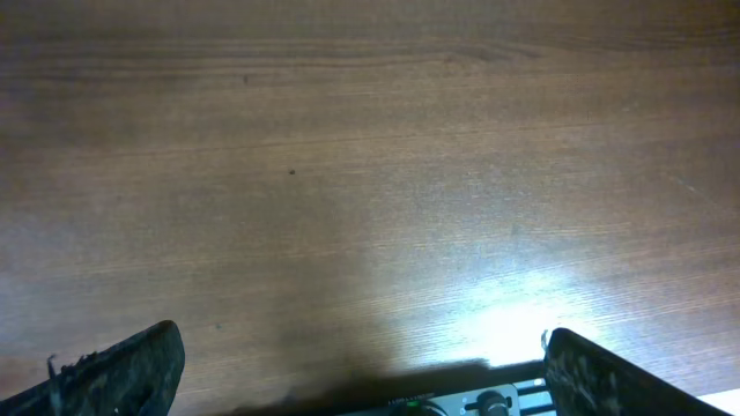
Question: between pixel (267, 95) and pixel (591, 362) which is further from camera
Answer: I'd go with pixel (267, 95).

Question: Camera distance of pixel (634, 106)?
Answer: 15.9in from the camera.

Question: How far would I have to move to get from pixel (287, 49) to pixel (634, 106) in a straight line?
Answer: Just about 14.7in.

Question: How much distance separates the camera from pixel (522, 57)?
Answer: About 15.4in from the camera.

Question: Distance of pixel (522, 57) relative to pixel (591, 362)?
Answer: Somewhere around 15.2in.

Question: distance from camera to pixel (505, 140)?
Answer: 15.2in from the camera.

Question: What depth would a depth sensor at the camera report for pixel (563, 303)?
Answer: Pixel (563, 303) sits about 15.2in away.

